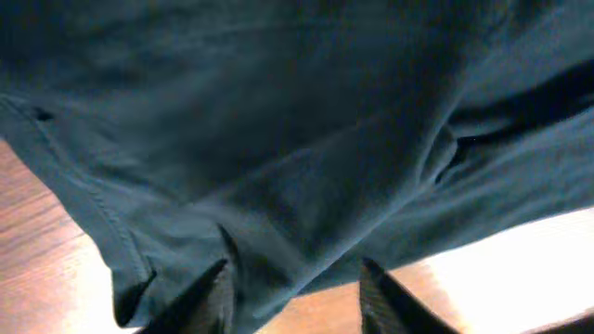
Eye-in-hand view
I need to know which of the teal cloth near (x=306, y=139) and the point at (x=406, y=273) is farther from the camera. the point at (x=406, y=273)
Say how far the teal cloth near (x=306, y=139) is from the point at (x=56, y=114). 0.108 meters
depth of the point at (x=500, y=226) 0.190 meters
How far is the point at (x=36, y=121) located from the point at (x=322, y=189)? 0.129 meters
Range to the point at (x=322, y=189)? 0.157 meters
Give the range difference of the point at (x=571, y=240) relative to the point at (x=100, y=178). 0.087 meters
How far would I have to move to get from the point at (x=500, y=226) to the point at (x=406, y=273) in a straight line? 0.070 meters
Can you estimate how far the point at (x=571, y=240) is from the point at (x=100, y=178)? 0.314 meters
